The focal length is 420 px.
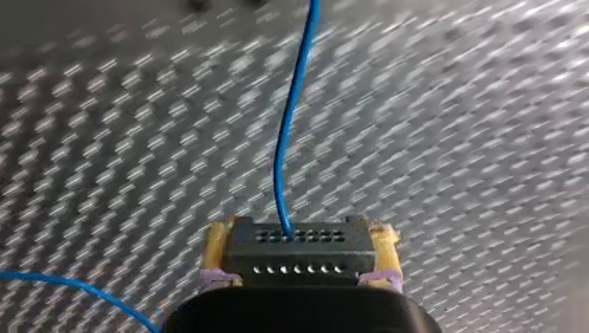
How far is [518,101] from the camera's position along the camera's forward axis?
256 mm

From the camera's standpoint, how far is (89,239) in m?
0.291

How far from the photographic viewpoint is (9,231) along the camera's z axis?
0.929 feet

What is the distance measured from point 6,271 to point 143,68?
0.627ft

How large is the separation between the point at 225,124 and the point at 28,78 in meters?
0.109

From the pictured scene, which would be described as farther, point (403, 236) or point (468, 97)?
point (403, 236)

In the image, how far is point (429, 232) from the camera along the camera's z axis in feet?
1.009

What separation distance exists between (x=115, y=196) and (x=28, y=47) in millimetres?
99

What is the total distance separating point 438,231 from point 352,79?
136 millimetres

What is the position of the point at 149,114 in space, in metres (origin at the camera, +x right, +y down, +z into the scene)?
(-0.086, -0.037, 0.245)

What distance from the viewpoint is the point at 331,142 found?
263mm

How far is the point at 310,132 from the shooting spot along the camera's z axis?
25.8cm

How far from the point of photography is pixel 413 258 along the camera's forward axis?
1.051 feet

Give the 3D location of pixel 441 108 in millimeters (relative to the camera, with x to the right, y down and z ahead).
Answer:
(88, -42, 256)

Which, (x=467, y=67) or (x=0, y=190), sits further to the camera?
(x=0, y=190)

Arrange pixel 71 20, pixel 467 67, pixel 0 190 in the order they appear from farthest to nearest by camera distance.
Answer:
pixel 0 190 → pixel 467 67 → pixel 71 20

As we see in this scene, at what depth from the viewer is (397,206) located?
0.293 m

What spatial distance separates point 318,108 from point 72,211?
17.5 centimetres

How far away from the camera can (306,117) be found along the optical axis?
0.829ft

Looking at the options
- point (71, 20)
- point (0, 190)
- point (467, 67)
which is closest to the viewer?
point (71, 20)

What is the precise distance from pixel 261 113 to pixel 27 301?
23.8 centimetres

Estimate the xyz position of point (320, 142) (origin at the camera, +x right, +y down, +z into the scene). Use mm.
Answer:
(15, -23, 262)
